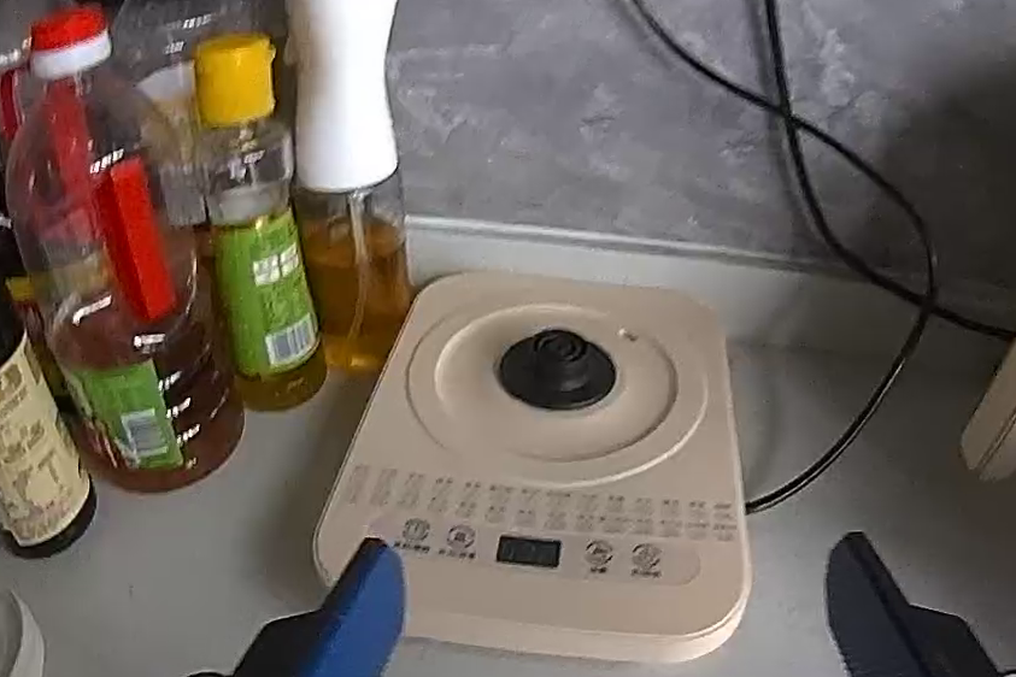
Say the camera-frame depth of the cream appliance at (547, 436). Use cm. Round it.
Somewhere near 33 centimetres.
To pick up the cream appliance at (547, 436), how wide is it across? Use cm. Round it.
The cream appliance at (547, 436): about 17 centimetres.
